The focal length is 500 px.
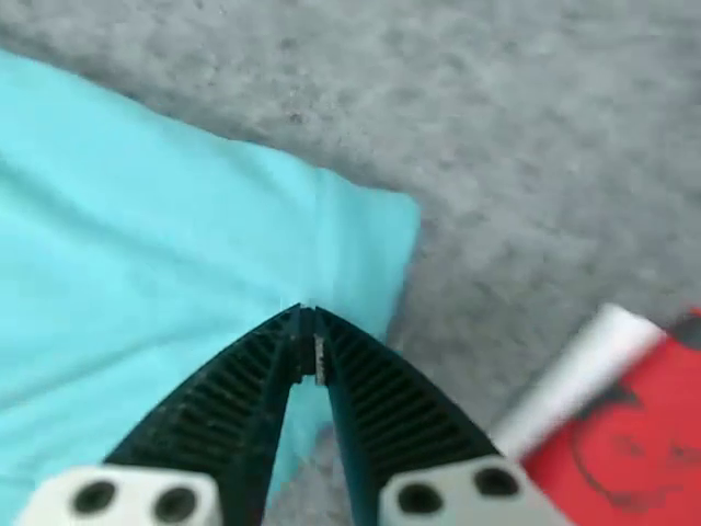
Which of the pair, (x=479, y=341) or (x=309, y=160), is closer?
(x=309, y=160)

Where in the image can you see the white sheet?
[570, 378]

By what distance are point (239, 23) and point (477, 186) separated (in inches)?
2.70

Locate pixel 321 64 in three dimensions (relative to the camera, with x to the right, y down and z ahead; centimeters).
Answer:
(-0.5, -4.4, 11.5)

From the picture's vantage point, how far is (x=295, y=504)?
16.1cm

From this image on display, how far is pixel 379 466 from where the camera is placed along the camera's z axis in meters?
0.084

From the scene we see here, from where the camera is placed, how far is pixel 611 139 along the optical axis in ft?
0.409

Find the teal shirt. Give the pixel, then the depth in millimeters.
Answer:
[163,241], 121 millimeters

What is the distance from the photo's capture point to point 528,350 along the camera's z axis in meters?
0.145

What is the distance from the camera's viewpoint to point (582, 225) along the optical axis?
0.132 metres

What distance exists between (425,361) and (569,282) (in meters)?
0.046

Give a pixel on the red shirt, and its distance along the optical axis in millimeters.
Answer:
[634,449], 124 millimeters

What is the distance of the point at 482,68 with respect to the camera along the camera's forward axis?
117 mm

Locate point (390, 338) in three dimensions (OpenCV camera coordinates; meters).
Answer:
(0.013, 0.023, 0.142)

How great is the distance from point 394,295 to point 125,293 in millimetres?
68

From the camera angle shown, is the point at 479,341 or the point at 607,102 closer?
the point at 607,102

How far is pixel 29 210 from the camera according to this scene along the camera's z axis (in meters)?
0.116

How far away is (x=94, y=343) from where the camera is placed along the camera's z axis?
129 millimetres

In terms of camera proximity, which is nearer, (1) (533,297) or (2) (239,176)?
(2) (239,176)

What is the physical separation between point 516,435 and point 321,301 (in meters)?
0.073
